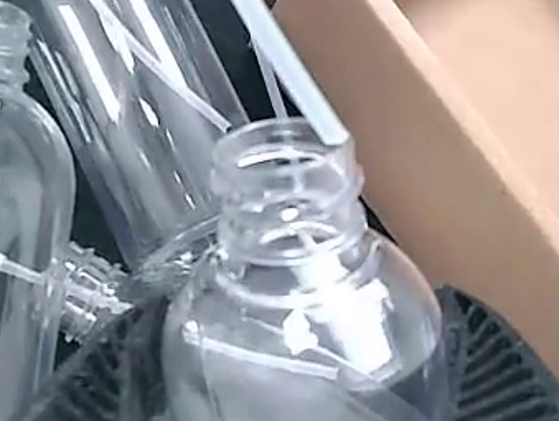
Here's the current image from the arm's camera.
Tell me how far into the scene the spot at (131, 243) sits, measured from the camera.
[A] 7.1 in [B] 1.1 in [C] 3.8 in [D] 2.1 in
A

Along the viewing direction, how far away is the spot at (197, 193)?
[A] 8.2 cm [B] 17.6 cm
B

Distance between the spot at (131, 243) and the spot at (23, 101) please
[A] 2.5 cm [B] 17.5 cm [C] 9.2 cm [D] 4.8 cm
D

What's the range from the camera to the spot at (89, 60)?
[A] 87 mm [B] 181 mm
B

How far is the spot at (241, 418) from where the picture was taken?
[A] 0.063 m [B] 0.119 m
B

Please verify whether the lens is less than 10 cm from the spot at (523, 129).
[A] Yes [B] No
B

